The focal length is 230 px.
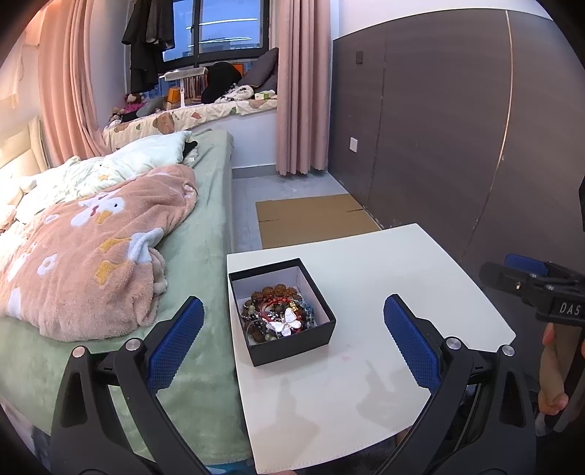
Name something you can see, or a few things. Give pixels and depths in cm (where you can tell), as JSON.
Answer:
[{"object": "pink blanket", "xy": [91, 249]}, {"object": "small black box", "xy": [288, 330]}, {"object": "bed", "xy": [205, 234], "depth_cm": 47.8}, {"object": "white table", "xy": [384, 277], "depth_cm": 37.1}, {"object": "dark panelled wall", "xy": [456, 128], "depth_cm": 60.7}]

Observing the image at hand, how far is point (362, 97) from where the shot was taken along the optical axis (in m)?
1.169

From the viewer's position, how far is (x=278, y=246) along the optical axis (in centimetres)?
114.4

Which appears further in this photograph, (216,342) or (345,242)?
(345,242)

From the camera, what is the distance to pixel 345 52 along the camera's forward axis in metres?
1.178

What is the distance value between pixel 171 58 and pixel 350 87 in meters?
2.068

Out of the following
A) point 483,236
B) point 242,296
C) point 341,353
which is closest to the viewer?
point 341,353

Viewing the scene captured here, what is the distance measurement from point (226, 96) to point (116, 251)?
5.764 ft

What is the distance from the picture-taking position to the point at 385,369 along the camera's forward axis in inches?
9.27

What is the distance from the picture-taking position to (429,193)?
840mm

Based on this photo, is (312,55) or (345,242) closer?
(345,242)

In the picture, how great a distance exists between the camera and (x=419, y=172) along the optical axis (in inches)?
34.60

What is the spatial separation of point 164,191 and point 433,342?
61.9 centimetres

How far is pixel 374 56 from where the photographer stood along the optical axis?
923 mm

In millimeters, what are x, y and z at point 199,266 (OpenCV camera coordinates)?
(-174, 60, 393)

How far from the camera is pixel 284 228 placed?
1.264 meters

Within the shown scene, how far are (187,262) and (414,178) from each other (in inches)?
38.71

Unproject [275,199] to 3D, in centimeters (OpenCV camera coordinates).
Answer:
(-11.6, -24.5, 154.3)
